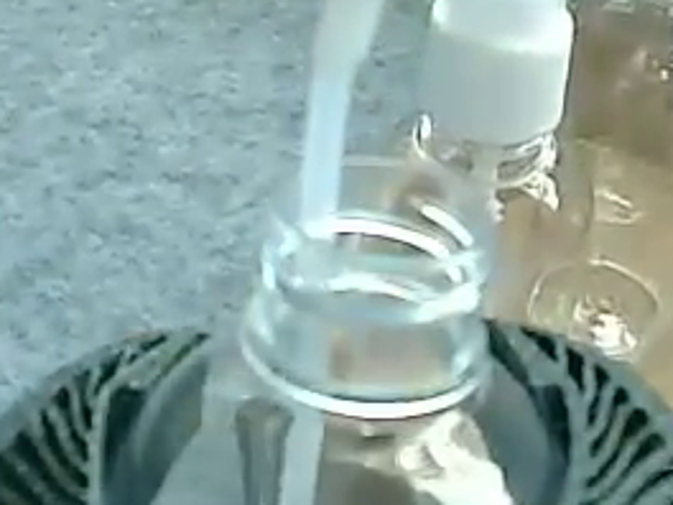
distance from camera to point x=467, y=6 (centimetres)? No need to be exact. It's 17 centimetres away.
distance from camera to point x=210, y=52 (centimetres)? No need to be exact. It's 37 centimetres away.
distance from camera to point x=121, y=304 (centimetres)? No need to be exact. It's 29 centimetres away.
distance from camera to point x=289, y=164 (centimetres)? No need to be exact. It's 33 centimetres away.
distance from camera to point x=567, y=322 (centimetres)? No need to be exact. It's 28 centimetres away.
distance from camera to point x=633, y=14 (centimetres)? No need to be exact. It's 22 centimetres away.
